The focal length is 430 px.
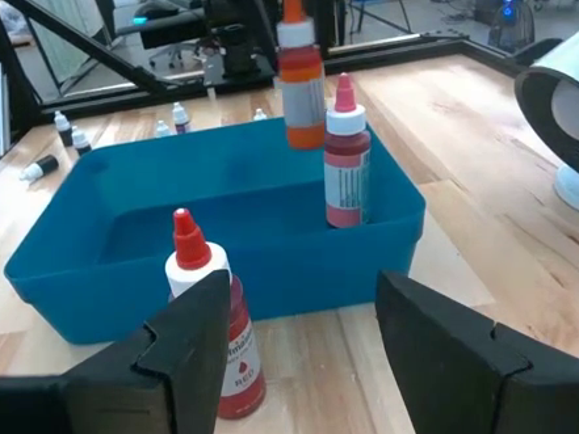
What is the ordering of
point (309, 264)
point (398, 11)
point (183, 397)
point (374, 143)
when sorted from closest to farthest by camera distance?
point (183, 397), point (309, 264), point (374, 143), point (398, 11)

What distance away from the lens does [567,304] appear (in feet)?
0.883

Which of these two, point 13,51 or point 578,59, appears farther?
point 13,51

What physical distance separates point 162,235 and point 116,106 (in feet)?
1.361

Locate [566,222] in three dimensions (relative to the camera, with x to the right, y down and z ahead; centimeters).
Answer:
(20.7, 0.4, 33.3)

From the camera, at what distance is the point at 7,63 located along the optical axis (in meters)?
0.625

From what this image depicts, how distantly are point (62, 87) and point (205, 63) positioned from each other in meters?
3.248

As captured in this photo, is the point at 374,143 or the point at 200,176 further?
the point at 200,176

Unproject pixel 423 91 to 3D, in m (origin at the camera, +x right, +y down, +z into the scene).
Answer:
(0.183, -0.173, 0.597)

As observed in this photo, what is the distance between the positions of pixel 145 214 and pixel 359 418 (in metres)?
0.277

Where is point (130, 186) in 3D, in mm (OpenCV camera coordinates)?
(-154, -29, 405)

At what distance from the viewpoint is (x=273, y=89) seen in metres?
0.695

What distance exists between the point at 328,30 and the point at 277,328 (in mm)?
207

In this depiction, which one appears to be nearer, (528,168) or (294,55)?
(294,55)

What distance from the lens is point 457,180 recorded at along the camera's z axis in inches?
15.62

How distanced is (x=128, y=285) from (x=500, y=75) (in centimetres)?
58.7

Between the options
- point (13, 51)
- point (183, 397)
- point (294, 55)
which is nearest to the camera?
point (183, 397)

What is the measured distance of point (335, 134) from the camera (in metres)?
0.310

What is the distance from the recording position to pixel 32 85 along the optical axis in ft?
2.203

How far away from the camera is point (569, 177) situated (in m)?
0.361

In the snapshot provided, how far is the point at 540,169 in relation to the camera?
39.6 cm

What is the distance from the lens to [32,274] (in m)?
0.260

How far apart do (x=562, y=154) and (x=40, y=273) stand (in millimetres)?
384
